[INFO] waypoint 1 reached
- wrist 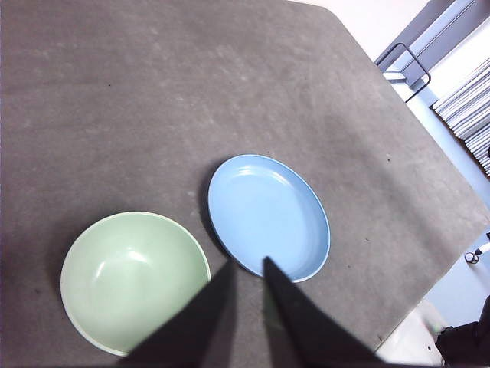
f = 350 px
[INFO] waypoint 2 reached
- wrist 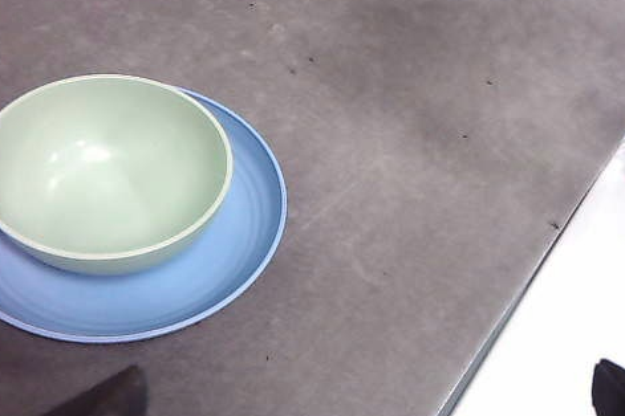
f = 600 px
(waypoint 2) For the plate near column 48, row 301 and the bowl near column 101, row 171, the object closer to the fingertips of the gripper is the plate.
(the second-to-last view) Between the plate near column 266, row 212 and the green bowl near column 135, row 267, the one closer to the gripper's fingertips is the green bowl.
